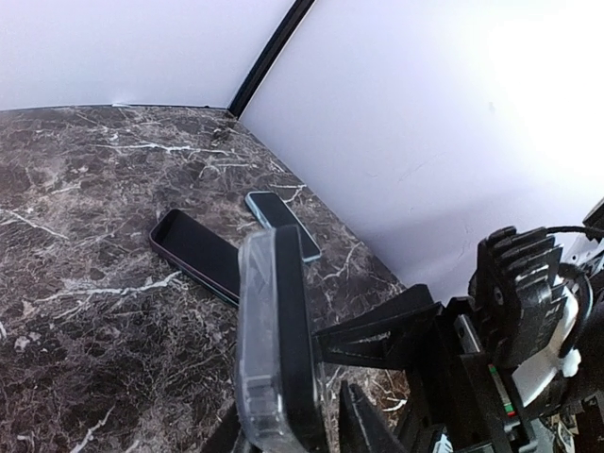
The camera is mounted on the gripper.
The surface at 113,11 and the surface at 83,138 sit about 22.1 centimetres from each other.
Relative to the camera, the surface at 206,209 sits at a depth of 46.8 centimetres.
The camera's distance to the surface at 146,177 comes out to 44.0 centimetres.
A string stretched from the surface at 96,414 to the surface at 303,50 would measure 82.0 centimetres.
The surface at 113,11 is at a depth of 39.4 centimetres.
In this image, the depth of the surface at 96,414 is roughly 20.1 centimetres.
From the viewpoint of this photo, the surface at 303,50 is 73.0 centimetres away.
